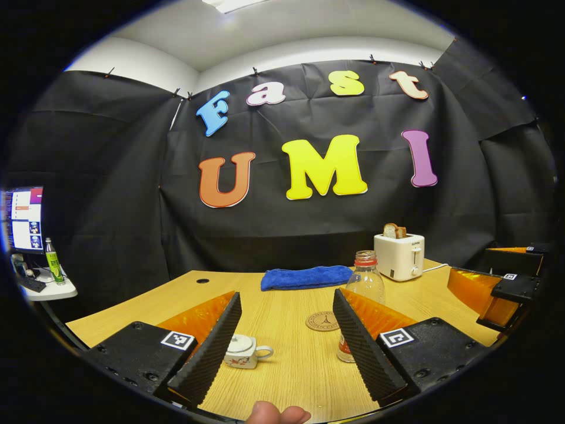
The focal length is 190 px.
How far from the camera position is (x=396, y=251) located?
0.488 meters

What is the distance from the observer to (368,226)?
692 mm

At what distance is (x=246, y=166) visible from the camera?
86.6cm

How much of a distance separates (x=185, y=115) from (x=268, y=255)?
1.154 m

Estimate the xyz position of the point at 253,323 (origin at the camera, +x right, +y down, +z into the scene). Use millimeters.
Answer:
(-70, 292, 365)

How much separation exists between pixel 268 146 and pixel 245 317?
0.797 metres

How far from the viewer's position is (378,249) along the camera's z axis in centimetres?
60.9

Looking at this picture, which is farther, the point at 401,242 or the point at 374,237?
the point at 374,237

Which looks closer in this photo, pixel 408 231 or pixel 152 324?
pixel 152 324

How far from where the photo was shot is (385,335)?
0.202 ft

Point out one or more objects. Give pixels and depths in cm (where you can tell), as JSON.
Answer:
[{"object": "teapot", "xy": [241, 351], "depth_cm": 19.7}, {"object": "water bottle", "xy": [364, 288]}, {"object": "wooden table", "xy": [291, 365]}]

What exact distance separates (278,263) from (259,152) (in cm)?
59.1

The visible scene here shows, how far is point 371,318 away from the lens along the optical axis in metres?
0.089

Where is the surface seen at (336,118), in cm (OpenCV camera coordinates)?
(25.6, -51.2, 77.2)

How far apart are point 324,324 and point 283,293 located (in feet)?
0.739

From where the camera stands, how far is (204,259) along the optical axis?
34.19 inches

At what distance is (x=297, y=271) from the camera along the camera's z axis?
2.236 ft

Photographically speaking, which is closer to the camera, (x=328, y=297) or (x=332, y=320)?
(x=332, y=320)
